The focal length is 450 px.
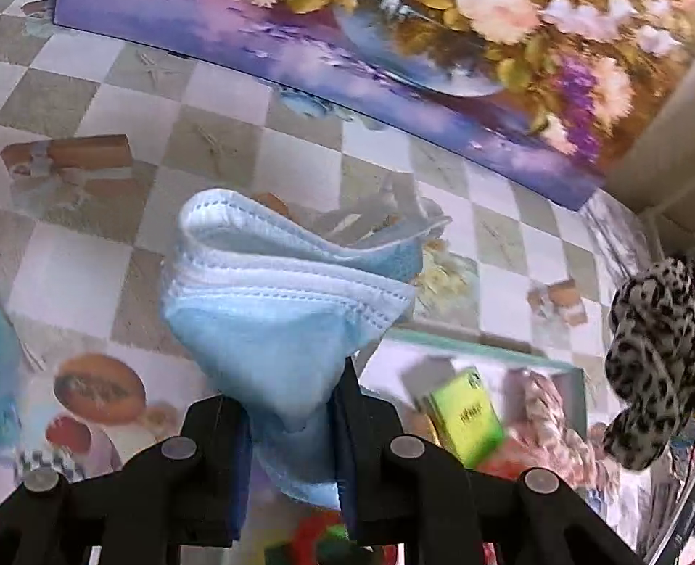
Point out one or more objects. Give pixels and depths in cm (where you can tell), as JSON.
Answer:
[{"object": "black-and-white leopard-print scrunchie", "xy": [651, 347], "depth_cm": 11.9}, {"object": "green packet", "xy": [469, 419], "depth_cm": 28.6}, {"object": "light blue face mask", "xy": [288, 303], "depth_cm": 9.1}, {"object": "red ring", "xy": [339, 564]}, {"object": "shallow teal-rimmed box", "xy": [542, 368], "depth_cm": 35.2}, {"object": "checkered tablecloth", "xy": [114, 114], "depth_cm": 27.2}]

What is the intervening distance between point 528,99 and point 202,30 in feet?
0.985

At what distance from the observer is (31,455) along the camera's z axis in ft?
0.600

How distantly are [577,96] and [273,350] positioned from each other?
421 millimetres

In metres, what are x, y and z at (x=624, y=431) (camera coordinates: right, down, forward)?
(0.089, 0.048, 0.116)

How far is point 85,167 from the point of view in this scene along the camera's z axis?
0.250 m

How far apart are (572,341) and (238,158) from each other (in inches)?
14.09

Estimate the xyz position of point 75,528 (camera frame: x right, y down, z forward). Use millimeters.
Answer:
(-45, 44, 58)

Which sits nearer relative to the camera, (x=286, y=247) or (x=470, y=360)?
(x=286, y=247)

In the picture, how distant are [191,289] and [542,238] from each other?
0.427 m

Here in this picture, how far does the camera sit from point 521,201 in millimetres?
444

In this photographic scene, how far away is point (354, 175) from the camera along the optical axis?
349mm

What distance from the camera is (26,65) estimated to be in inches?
9.78

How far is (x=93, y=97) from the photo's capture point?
0.881 feet

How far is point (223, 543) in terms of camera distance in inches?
2.56

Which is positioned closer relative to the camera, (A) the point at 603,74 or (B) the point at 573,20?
(B) the point at 573,20

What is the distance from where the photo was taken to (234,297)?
8.4cm

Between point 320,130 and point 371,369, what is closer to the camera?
point 371,369
